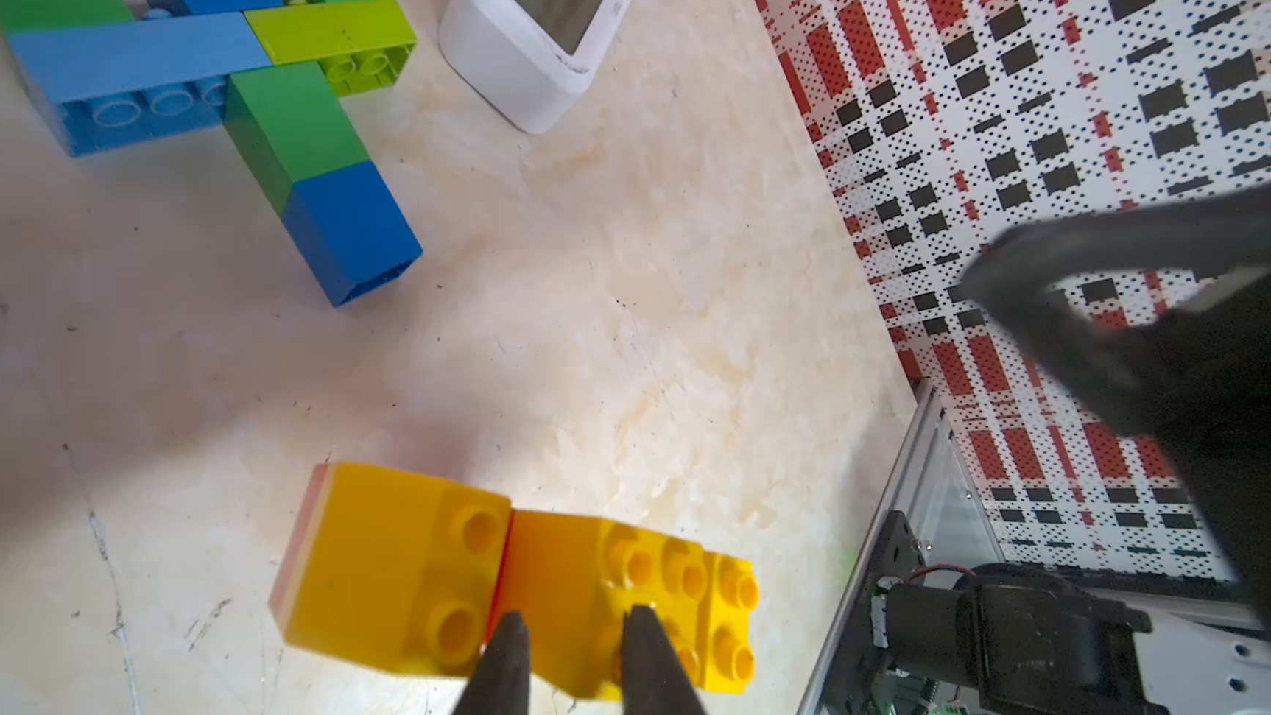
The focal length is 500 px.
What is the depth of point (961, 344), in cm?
55.7
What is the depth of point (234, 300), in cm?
18.6
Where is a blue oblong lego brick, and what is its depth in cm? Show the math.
Location: (90, 61)
Edge pixels: (136, 22), (143, 88)
Size in the image = sqrt((143 - 136)^2 + (88 - 22)^2) = 66 px
Actual size: about 2.0 cm
Depth = focal length * actual size / size in the image = 500 * 2.0 / 66 = 15.2 cm
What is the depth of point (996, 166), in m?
0.472
